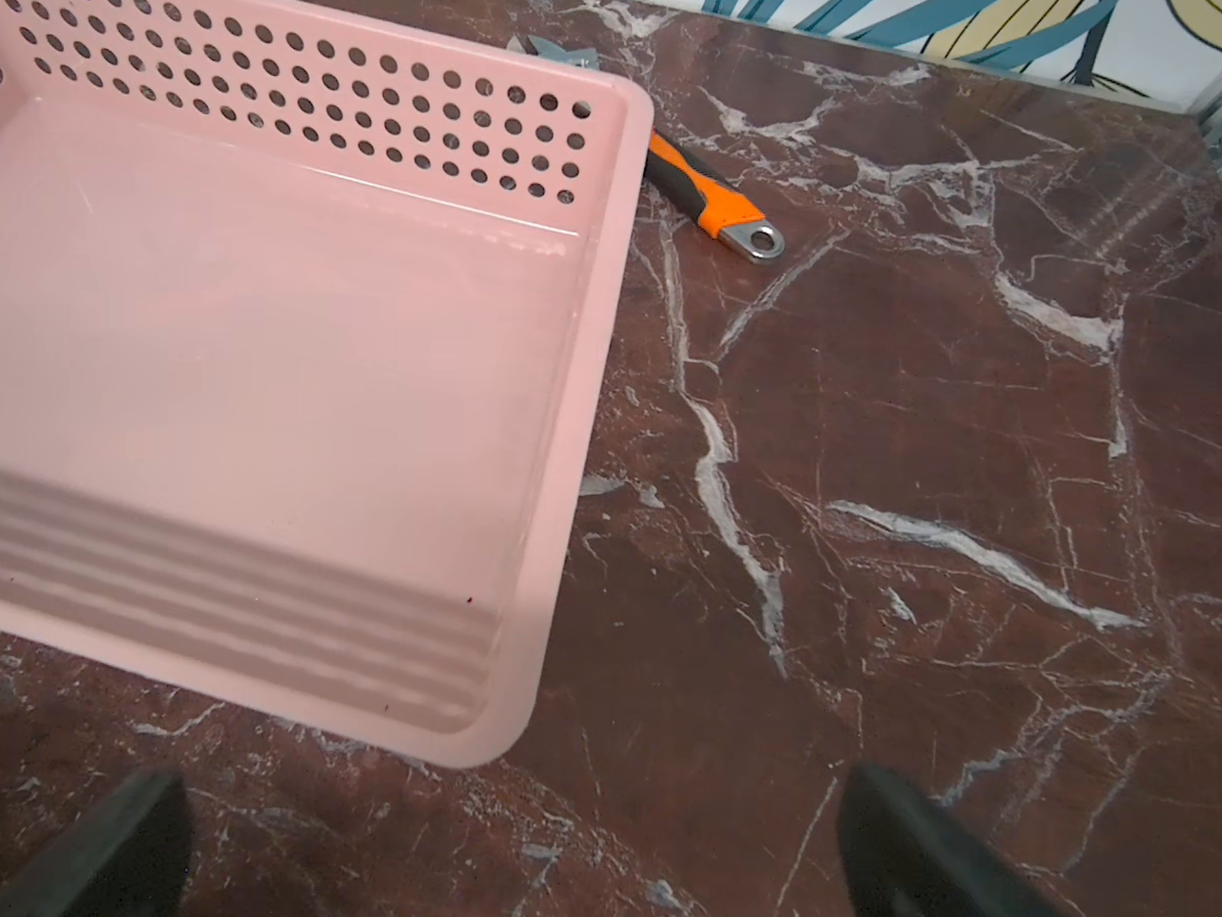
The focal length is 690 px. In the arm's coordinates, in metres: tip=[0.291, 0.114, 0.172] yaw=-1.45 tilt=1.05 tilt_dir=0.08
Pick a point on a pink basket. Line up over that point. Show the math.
Pink basket: pixel (135, 359)
Going straight down, the gripper lands at: (472, 856)
Gap right in the image ≈ -0.156 m
Gap up in the image ≈ 0.172 m
Image right, in the arm's axes = (cos(yaw), sin(yaw)) = (cos(-1.45), sin(-1.45)) = (0.121, -0.993)
Image up, in the arm's axes = (-sin(yaw), cos(yaw)) = (0.993, 0.121)
Move = gap right × image right + gap up × image up = -0.156 × (0.121, -0.993) + 0.172 × (0.993, 0.121) = (0.152, 0.176) m
Goal = tip + move = (0.291, 0.114) + (0.152, 0.176) = (0.443, 0.290) m
Distance to move = √(0.152² + 0.176²) = 0.233 m
Lined up already (within 0.02 m)? 0.233 ≥ 0.02, so no
